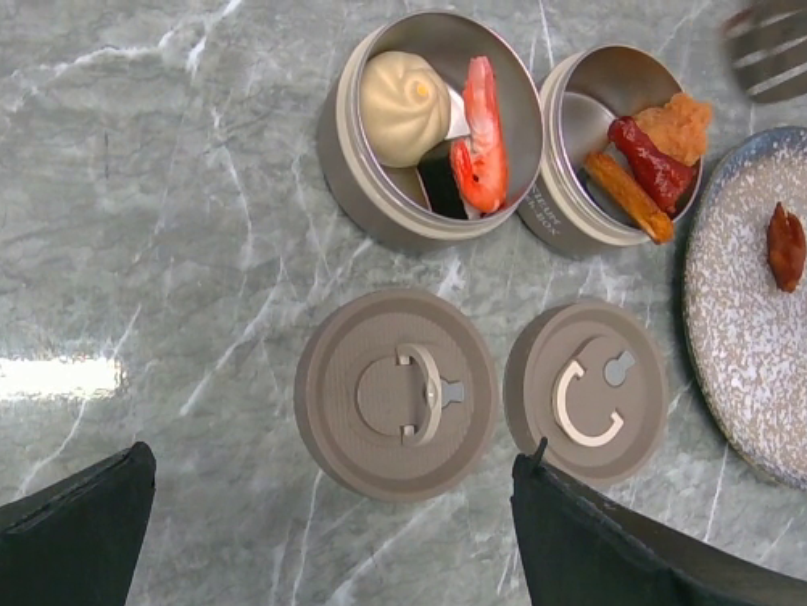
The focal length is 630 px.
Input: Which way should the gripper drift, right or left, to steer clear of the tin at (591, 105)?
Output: left
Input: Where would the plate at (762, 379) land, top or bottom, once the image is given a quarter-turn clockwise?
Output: bottom
